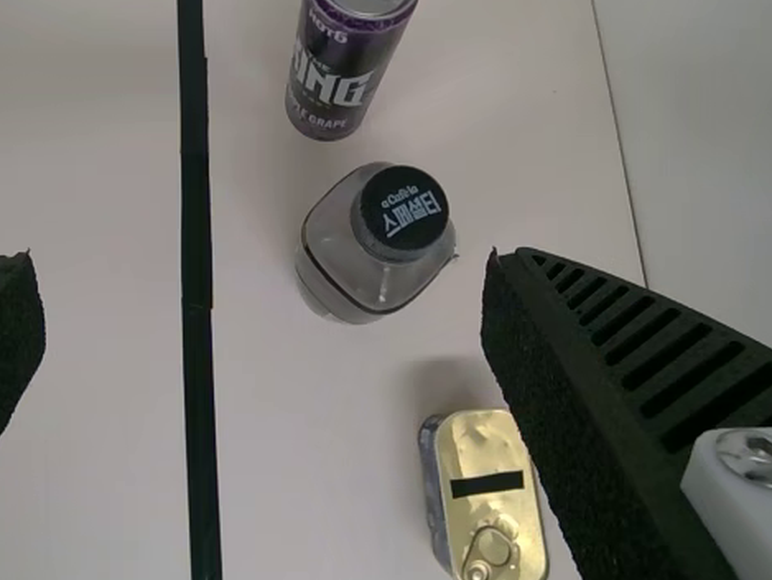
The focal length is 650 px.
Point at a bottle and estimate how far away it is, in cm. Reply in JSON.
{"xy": [379, 233], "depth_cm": 26.9}
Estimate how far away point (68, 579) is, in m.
0.369
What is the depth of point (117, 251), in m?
0.419
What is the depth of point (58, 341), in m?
0.401
